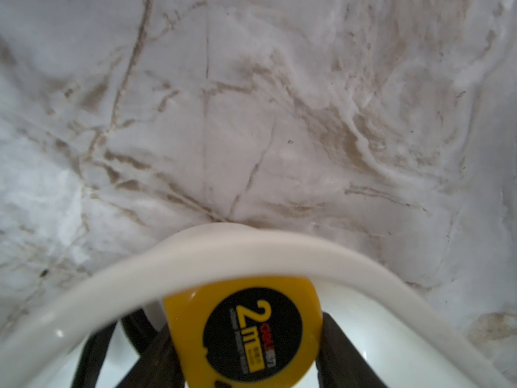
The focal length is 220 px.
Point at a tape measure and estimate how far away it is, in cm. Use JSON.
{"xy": [245, 326], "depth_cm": 7.6}
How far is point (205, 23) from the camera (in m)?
0.086
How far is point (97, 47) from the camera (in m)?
0.079
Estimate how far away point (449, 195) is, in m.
0.124
